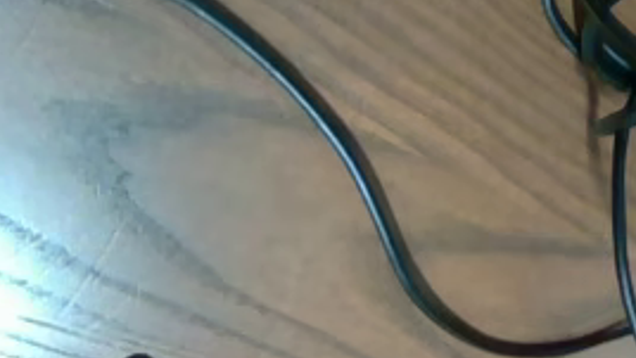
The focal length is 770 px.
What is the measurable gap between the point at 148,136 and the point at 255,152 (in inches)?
1.29

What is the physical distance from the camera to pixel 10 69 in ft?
0.710

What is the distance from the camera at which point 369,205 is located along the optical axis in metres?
0.266

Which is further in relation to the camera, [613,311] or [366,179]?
[613,311]

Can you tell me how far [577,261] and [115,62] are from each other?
0.652 ft

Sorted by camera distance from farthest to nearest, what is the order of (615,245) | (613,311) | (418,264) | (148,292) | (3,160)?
(613,311)
(615,245)
(418,264)
(148,292)
(3,160)

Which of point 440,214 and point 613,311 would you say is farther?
point 613,311

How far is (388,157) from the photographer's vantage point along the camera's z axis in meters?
0.263

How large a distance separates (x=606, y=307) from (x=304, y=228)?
15.0 centimetres

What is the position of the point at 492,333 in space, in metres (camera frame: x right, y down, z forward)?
(0.073, 0.064, 0.316)

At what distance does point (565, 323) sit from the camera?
32.7cm

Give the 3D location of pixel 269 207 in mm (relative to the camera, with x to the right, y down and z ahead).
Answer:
(-15, 9, 258)

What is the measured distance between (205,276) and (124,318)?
2.8 cm

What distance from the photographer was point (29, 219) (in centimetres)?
23.7

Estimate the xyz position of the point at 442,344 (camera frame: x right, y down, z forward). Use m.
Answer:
(0.051, 0.066, 0.311)

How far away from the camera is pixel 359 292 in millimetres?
286

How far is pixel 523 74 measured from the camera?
0.863 feet

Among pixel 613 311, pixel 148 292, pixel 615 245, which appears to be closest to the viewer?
pixel 148 292

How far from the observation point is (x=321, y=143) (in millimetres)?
253

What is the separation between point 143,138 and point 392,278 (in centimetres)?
10.6

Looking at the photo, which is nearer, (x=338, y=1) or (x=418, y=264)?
(x=338, y=1)

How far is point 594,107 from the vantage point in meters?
0.279
